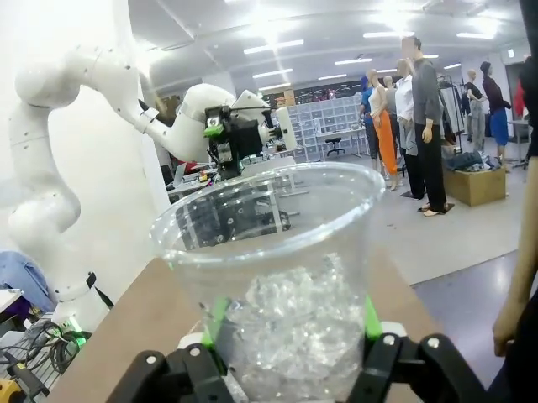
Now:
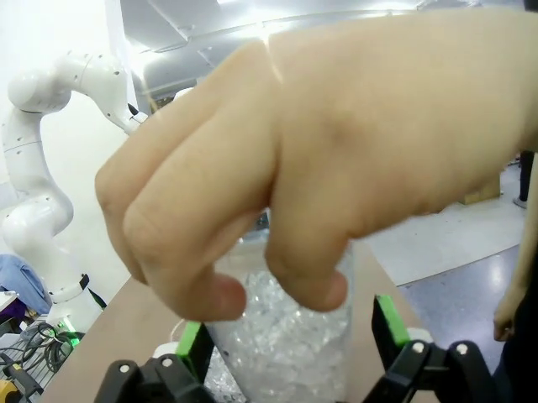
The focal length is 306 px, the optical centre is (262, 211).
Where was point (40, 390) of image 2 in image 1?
[45, 391]
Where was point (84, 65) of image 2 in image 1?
[94, 59]
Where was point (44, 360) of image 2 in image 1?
[48, 360]
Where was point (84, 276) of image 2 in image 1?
[91, 275]
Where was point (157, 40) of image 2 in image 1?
[163, 38]
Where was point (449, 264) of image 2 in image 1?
[455, 266]
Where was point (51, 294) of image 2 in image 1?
[57, 292]
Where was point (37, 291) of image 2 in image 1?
[41, 289]
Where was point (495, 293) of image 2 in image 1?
[499, 297]
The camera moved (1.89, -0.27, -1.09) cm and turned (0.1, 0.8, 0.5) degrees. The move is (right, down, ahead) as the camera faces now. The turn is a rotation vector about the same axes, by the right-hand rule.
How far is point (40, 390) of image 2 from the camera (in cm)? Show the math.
Same point in image 1: (45, 391)
Lens distortion: too large to triangulate
Depth by eye: about 46.6 cm
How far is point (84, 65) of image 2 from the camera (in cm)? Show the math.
Same point in image 1: (94, 59)
Lens distortion: too large to triangulate
Depth by eye: about 54.1 cm
